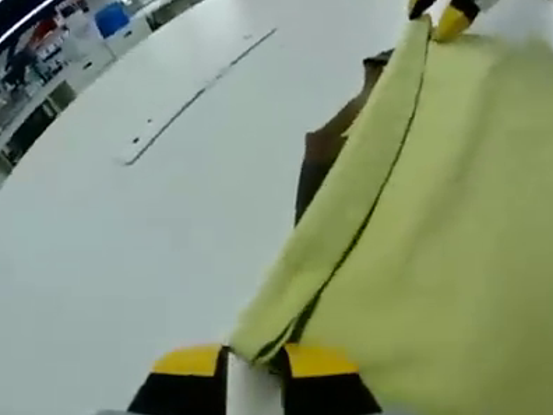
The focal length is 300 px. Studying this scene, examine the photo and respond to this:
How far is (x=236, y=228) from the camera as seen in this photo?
18.9 centimetres

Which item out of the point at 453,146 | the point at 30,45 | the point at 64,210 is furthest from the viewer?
the point at 30,45

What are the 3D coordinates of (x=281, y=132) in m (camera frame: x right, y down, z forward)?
(0.005, -0.061, 0.235)

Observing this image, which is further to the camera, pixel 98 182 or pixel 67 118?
pixel 67 118

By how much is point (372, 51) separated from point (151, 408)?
33.9 centimetres

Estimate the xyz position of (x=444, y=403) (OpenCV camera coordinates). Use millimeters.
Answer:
(74, 80, 89)

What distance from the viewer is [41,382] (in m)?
0.156

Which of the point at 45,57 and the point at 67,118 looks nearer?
the point at 67,118

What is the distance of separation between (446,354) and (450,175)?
98 millimetres

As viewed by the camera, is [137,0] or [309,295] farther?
[137,0]

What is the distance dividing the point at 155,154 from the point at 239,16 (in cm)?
43.9

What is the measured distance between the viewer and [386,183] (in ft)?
0.538

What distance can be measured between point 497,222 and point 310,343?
115mm

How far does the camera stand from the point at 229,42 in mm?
428

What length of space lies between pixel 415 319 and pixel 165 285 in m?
0.150

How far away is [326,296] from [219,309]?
0.062 meters

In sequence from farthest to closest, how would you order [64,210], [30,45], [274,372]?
1. [30,45]
2. [64,210]
3. [274,372]

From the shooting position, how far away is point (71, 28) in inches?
60.88

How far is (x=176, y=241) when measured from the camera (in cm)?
20.0

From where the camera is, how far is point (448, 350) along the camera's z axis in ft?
0.332

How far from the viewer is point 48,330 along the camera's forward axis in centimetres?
18.8

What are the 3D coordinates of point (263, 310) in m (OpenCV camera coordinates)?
(-0.006, 0.048, 0.131)

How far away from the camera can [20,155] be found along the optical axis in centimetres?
208.3
